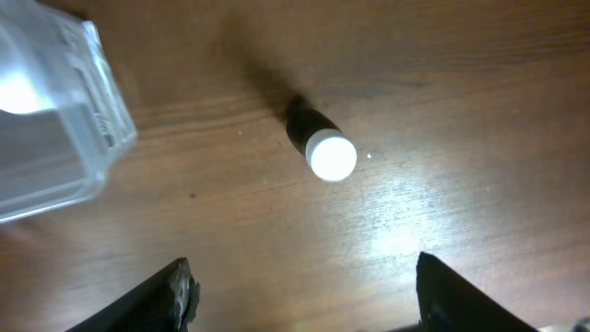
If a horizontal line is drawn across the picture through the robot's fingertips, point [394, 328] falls below it.
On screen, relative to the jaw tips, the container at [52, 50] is higher.
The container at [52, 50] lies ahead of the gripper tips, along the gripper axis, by 111mm.
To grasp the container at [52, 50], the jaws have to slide left.
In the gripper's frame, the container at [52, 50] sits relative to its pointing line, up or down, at 60mm up.
